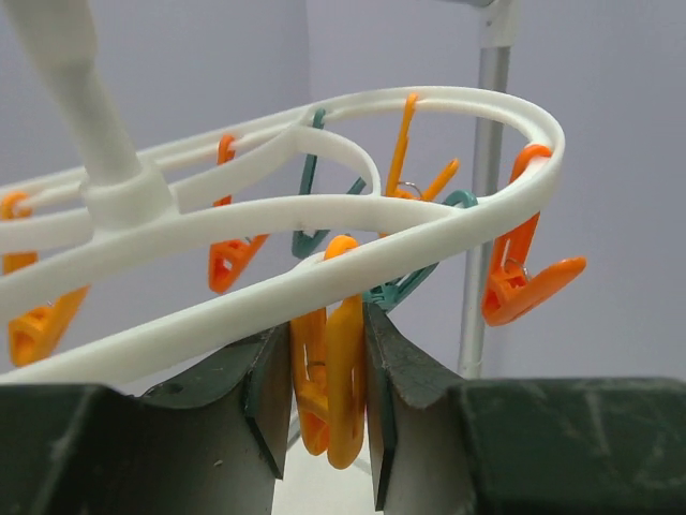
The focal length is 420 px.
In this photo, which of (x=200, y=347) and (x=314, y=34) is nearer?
(x=200, y=347)

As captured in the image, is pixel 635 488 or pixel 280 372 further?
pixel 280 372

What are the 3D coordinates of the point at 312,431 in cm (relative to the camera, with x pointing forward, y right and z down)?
(13.3, -1.1, 5.4)

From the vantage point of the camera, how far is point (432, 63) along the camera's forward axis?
50.9cm

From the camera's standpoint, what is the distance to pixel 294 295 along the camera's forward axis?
10.5 centimetres

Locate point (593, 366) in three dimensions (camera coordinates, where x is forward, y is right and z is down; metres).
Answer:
(0.540, 0.321, 0.133)

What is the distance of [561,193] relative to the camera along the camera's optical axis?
1.608 ft

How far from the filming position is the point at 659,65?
0.408 meters

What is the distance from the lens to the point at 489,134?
1.042 ft

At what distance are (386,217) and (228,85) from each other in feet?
1.376

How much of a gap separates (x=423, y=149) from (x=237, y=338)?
0.498 meters

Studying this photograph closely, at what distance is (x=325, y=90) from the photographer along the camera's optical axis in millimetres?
593

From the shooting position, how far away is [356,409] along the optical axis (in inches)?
4.92

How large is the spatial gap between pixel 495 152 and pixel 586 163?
0.210m

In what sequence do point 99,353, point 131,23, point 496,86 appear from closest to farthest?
point 99,353 < point 496,86 < point 131,23

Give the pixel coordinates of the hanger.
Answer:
(429, 230)

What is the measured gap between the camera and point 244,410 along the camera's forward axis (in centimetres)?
6.9

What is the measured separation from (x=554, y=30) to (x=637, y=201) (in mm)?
204
